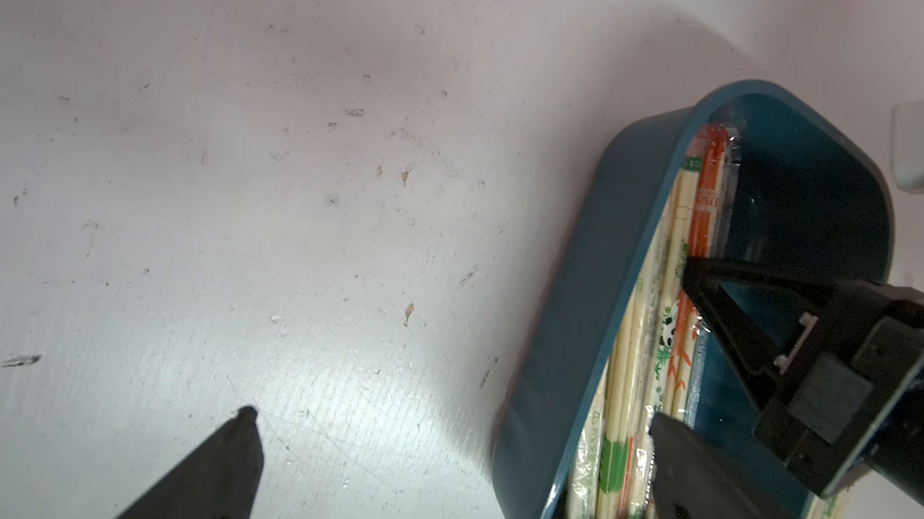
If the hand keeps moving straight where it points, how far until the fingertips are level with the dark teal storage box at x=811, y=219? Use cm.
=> 15.5 centimeters
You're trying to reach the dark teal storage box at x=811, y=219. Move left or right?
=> right
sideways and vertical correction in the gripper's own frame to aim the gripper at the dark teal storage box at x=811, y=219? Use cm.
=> right by 21.6 centimeters; down by 2.7 centimeters
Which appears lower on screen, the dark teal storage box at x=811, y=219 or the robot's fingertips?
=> the robot's fingertips
